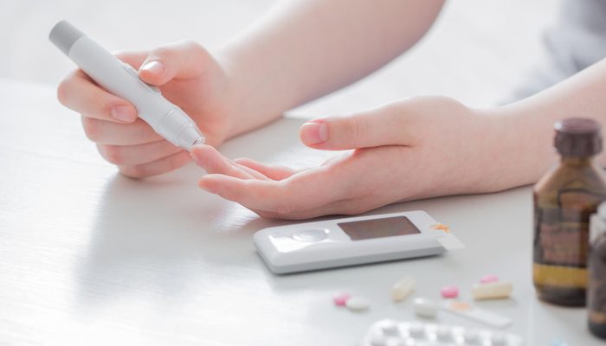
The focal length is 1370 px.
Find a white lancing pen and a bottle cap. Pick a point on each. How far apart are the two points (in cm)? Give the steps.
White lancing pen: at (126, 85), depth ≈ 81.0 cm
Bottle cap: at (577, 137), depth ≈ 60.5 cm
Difference in the image plane ≈ 22.9 cm
Depth difference = 81.0 - 60.5 = 20.5 cm
Total distance = √(difference in the image plane² + depth difference²) = √(22.9² + 20.5²) = 30.7 cm
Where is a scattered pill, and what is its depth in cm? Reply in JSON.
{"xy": [492, 291], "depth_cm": 64.7}
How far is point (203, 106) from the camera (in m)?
0.890
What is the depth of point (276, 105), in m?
0.947
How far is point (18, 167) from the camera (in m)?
0.863
